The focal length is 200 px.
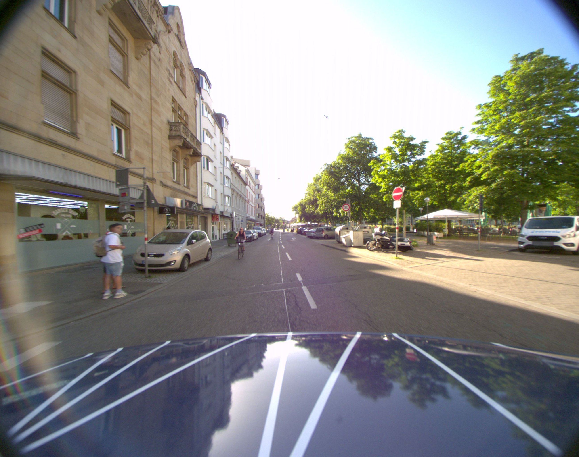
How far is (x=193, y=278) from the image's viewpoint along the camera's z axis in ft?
23.6

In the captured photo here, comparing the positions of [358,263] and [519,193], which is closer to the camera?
[358,263]

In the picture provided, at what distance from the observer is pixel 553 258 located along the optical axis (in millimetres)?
8642

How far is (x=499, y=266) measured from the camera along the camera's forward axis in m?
7.34

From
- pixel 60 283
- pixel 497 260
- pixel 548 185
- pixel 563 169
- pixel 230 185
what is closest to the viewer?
pixel 60 283

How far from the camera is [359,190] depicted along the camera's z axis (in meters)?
19.1

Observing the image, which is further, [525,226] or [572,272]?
[525,226]

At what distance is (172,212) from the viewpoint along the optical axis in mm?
12837

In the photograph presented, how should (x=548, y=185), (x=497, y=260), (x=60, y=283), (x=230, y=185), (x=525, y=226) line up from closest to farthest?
(x=60, y=283) < (x=497, y=260) < (x=525, y=226) < (x=548, y=185) < (x=230, y=185)

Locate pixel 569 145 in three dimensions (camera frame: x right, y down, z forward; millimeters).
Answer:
(20923, -6423, 15244)

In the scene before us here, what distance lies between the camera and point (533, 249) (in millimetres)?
11862

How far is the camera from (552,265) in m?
7.48

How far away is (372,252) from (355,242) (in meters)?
2.48

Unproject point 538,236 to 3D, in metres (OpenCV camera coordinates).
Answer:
(12.50, 0.31, 10.27)

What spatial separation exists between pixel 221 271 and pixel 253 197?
53.3 m

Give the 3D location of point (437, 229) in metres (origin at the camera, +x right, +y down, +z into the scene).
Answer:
(14.80, -0.14, 20.53)

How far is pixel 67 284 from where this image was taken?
20.3 ft

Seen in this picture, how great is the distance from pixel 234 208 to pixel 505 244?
1264 inches

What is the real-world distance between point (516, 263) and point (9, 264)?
1716 centimetres

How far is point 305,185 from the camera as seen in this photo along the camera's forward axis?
69256 mm

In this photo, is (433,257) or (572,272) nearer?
(572,272)

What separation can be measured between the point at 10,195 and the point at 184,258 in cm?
502

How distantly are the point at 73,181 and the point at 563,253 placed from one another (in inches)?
863
